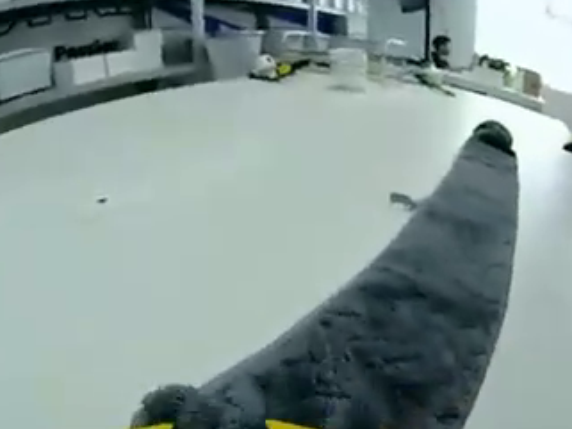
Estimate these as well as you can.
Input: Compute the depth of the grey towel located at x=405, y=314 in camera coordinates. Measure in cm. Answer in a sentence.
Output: In camera coordinates, the grey towel located at x=405, y=314 has a depth of 19.1 centimeters.
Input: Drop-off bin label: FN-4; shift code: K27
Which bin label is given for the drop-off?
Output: FN-4
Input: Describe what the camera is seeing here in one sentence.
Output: A long dark grey piece of fabric lies across a big white table, with yellow gripper tips at the bottom edge and assorted items and shelving blurred in the background.
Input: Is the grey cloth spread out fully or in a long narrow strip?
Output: It's in a long narrow strip.
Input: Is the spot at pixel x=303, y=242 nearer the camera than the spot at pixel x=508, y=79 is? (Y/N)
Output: Y
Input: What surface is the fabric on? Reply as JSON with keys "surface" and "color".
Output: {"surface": "table", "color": "white"}
